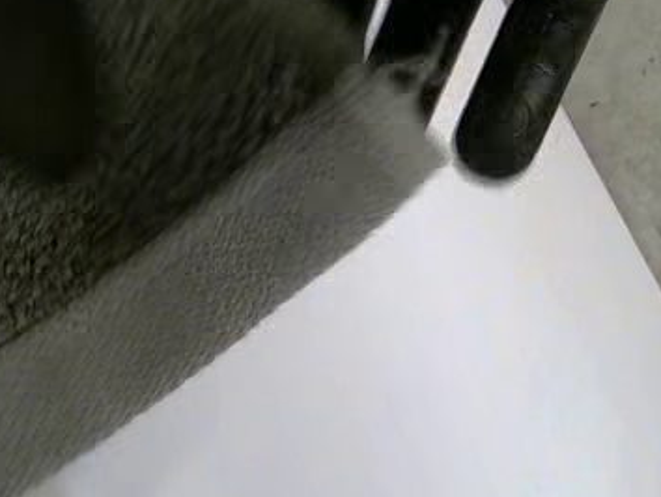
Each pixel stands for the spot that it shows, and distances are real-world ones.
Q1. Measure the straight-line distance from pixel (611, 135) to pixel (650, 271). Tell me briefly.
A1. 4 in or so.

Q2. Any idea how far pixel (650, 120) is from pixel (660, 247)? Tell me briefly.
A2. About 3 in.

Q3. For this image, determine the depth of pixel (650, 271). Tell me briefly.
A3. Looks like 20 in.

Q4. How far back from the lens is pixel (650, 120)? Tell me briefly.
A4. 19 in from the camera.

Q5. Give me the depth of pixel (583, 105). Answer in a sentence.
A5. That's 20 in.

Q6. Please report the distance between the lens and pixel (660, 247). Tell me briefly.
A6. 20 in, roughly.

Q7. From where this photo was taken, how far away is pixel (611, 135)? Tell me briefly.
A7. 20 in, roughly.

